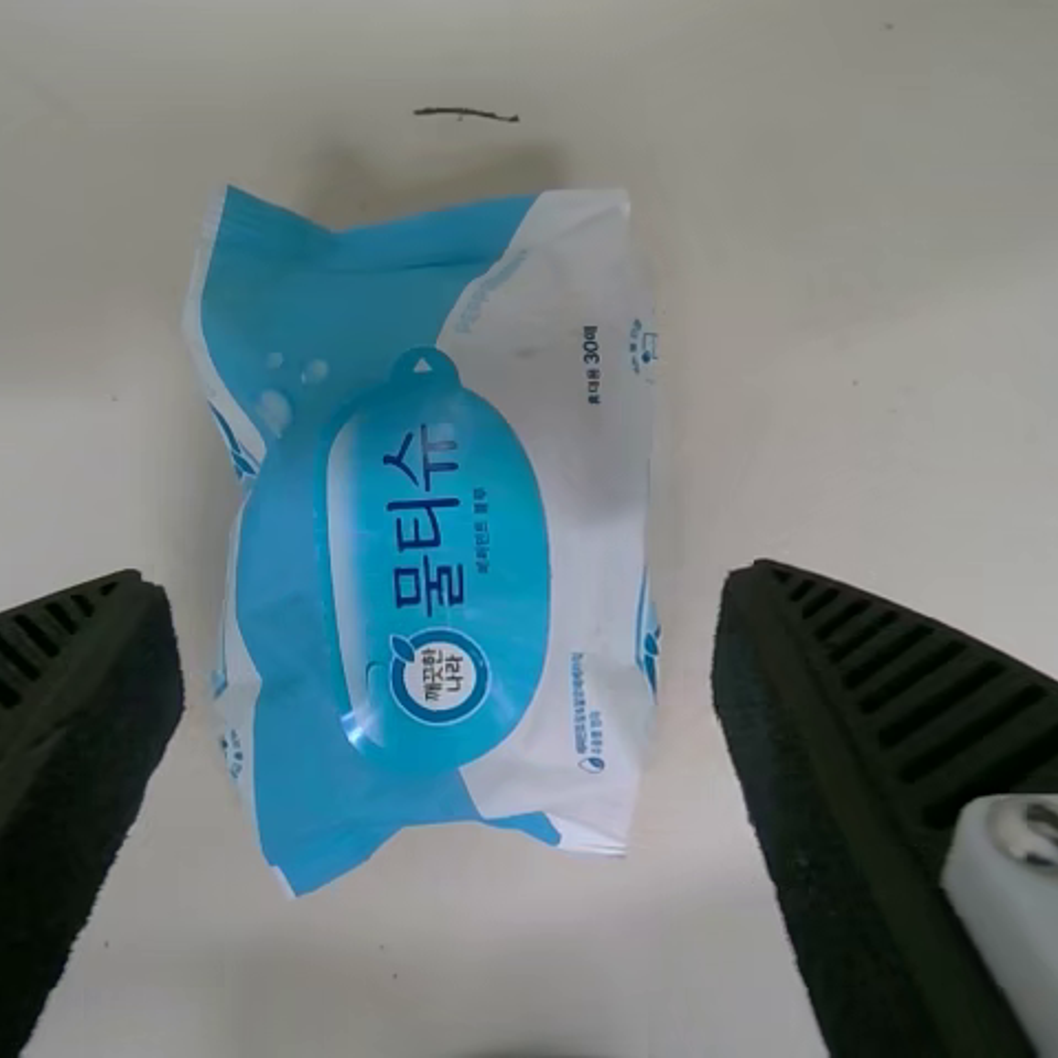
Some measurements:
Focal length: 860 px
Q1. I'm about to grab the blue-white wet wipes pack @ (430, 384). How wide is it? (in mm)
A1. 76 mm.

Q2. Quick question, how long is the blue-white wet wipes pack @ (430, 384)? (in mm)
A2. 117 mm.

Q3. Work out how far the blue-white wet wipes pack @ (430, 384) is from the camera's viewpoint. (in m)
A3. 0.147 m.

